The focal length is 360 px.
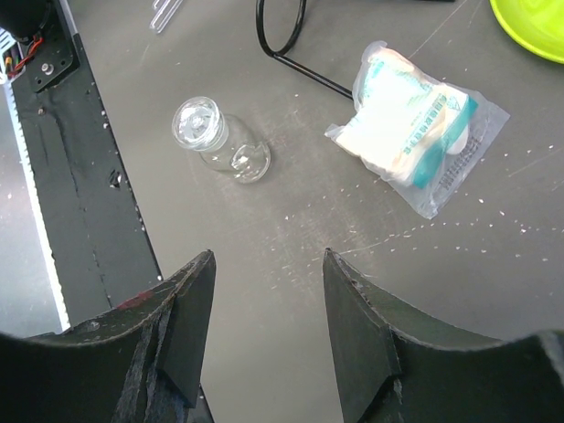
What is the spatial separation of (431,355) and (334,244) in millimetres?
243

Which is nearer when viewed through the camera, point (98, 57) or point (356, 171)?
point (356, 171)

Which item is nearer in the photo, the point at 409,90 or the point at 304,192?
the point at 409,90

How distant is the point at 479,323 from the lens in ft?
0.81

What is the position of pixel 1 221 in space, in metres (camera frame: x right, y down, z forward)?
(-0.332, 0.012, 0.415)

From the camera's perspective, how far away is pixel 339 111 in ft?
1.01

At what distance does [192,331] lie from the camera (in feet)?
0.35

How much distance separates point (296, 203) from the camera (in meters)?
0.31

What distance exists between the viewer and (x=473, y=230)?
0.850 feet

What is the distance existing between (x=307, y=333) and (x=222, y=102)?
22.7 centimetres

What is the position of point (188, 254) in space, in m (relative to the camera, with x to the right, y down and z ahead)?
(-0.087, 0.040, 0.332)

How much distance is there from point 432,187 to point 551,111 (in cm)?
9.9

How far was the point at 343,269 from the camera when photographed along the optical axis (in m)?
0.12

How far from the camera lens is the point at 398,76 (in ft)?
0.83

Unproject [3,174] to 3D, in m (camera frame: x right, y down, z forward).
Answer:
(-0.341, -0.045, 0.429)

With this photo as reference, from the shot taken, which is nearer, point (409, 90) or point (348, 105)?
point (409, 90)

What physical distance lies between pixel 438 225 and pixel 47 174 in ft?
1.35

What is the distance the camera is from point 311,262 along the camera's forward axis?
11.57 inches

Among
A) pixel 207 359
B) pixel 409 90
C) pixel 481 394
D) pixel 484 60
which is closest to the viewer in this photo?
pixel 481 394

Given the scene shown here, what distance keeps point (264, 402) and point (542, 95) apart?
1.031 feet

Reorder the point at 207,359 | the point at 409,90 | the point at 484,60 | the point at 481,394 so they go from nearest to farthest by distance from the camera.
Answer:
the point at 481,394, the point at 409,90, the point at 484,60, the point at 207,359

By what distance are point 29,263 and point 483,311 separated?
444 mm

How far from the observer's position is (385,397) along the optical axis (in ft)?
0.23
